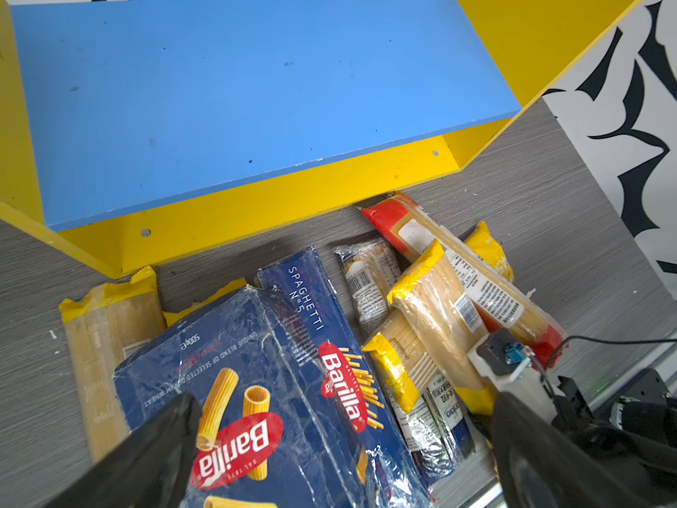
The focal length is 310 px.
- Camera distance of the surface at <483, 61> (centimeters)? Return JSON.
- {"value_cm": 38.1}
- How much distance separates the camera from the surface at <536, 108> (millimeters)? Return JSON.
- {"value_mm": 599}
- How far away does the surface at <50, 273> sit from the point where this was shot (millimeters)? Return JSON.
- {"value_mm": 332}
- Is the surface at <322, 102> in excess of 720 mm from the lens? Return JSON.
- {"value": false}
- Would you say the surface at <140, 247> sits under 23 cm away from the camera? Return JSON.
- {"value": false}
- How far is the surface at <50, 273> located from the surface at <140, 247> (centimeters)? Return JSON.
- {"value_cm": 9.1}
